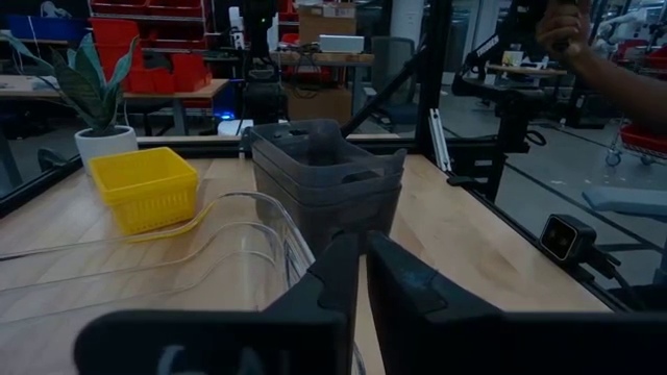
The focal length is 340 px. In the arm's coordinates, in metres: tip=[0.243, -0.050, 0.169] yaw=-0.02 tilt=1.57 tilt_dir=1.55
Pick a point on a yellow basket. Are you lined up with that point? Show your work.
Yellow basket: pixel (146, 188)
Where the gripper would land, going straight down: below the picture
Gap right in the picture ≈ -0.245 m
Gap up in the picture ≈ 0.296 m
Picture right, in the arm's axes = (cos(yaw), sin(yaw)) = (cos(-0.02), sin(-0.02)) = (1.000, -0.020)
Picture up, in the arm's axes = (-sin(yaw), cos(yaw)) = (0.020, 1.000)
Move = gap right × picture right + gap up × picture up = -0.245 × (1.000, -0.020) + 0.296 × (0.020, 1.000) = (-0.239, 0.301) m
Goal = tip + move = (0.243, -0.050) + (-0.239, 0.301) = (0.004, 0.251) m
Length of the move = √((-0.239)² + 0.301²) = 0.384 m
Lined up (within 0.02 m)? 0.384 ≥ 0.02, so no
